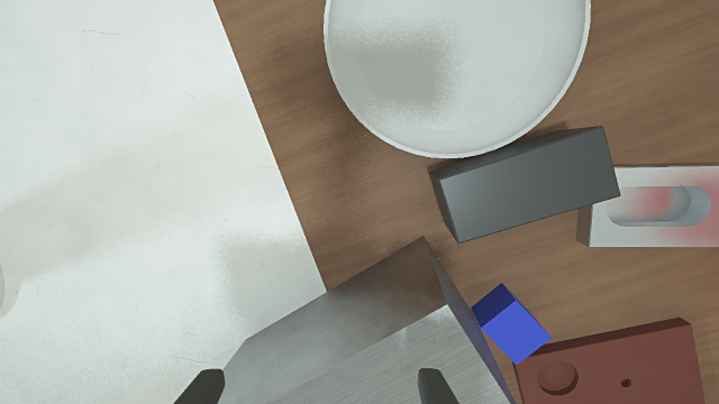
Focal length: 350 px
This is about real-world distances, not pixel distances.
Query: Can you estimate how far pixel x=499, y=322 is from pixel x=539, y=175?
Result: 9.3 cm
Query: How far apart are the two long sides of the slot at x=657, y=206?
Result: 2.4 cm
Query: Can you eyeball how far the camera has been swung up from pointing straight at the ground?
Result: 10 deg
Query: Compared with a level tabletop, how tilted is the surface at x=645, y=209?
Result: 0 deg
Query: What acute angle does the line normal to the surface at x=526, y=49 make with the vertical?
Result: 0 deg
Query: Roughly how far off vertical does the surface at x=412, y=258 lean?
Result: 0 deg
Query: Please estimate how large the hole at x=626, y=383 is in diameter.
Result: 0.6 cm
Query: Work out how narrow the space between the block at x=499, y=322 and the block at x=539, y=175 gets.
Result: 5.0 cm
